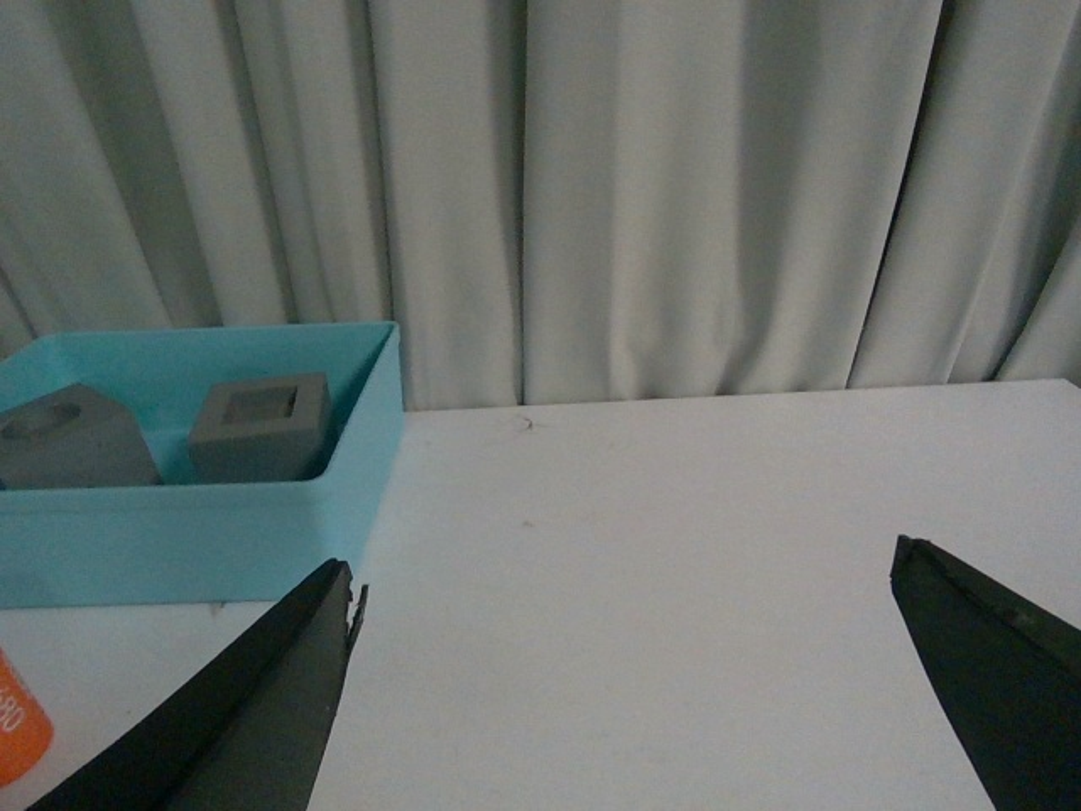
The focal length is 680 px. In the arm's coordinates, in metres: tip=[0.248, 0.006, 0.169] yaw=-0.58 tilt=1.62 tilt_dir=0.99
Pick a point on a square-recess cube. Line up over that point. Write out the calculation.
Square-recess cube: at (260, 429)
Going straight down, the gripper lands: below the image
Gap right in the image ≈ -0.215 m
Gap up in the image ≈ 0.342 m
Image right, in the arm's axes = (cos(yaw), sin(yaw)) = (cos(-0.58), sin(-0.58)) = (0.836, -0.548)
Image up, in the arm's axes = (-sin(yaw), cos(yaw)) = (0.548, 0.836)
Move = gap right × image right + gap up × image up = -0.215 × (0.836, -0.548) + 0.342 × (0.548, 0.836) = (0.008, 0.404) m
Goal = tip + move = (0.248, 0.006) + (0.008, 0.404) = (0.256, 0.410) m
Distance to move = √(0.008² + 0.404²) = 0.404 m
Lined up before the move (within 0.02 m)? 0.404 ≥ 0.02, so no
